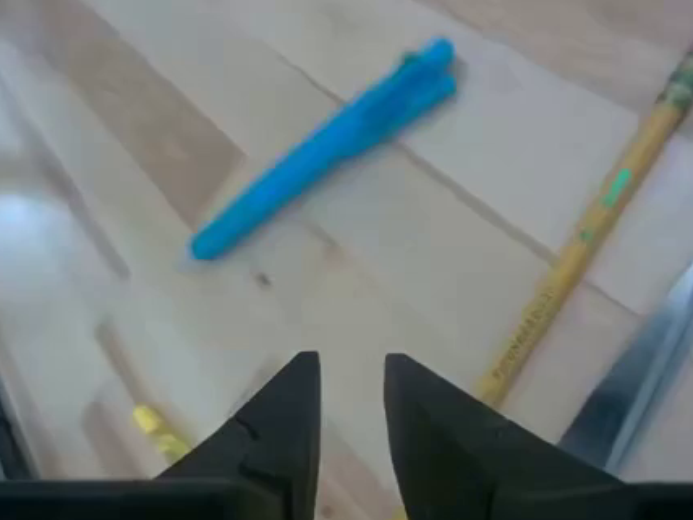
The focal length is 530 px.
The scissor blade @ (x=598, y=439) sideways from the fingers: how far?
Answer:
0.073 m to the right
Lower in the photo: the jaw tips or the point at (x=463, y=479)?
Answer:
The point at (x=463, y=479)
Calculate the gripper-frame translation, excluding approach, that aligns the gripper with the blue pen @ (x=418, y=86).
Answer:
0.031 m to the right, 0.055 m up
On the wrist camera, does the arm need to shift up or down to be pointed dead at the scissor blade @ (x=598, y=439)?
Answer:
Down
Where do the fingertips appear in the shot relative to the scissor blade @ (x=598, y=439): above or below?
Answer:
Above
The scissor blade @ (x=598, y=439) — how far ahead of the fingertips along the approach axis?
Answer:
0.026 m
